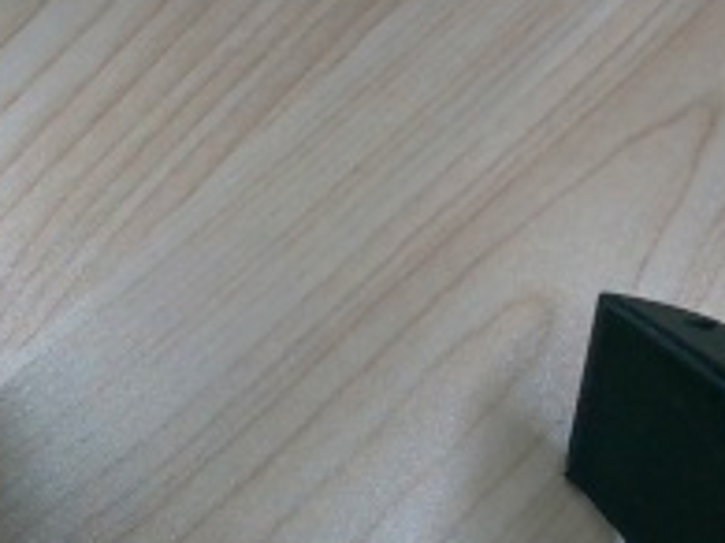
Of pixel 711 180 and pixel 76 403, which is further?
pixel 711 180

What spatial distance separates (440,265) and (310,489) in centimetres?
3.8

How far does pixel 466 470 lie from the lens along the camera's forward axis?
0.347 feet

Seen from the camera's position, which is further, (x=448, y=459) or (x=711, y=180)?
(x=711, y=180)

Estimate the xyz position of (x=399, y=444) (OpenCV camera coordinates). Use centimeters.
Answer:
(0.4, 2.2, 10.6)

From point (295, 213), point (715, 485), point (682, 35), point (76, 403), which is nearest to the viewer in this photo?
point (715, 485)

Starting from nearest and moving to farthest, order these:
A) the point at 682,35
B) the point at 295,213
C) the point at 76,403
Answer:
1. the point at 76,403
2. the point at 295,213
3. the point at 682,35

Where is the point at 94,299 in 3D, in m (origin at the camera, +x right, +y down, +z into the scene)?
(-0.037, 0.004, 0.107)

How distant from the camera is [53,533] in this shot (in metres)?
0.091

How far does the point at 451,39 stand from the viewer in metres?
0.143

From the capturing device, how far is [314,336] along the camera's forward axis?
0.364 feet

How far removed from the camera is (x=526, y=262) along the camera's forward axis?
123 millimetres

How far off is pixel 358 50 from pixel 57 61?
49 mm

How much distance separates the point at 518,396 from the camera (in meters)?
0.113

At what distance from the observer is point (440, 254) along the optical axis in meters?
0.121

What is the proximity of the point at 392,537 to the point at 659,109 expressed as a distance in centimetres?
8.4

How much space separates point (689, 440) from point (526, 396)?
32 millimetres

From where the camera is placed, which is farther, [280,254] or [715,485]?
[280,254]

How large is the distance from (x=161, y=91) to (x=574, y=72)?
6.8 centimetres

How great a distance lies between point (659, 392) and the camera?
85 mm

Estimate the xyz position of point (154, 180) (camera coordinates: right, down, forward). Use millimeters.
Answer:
(-31, -14, 119)

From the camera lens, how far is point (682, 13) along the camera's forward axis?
0.155 m

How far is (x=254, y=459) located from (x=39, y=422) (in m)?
0.028
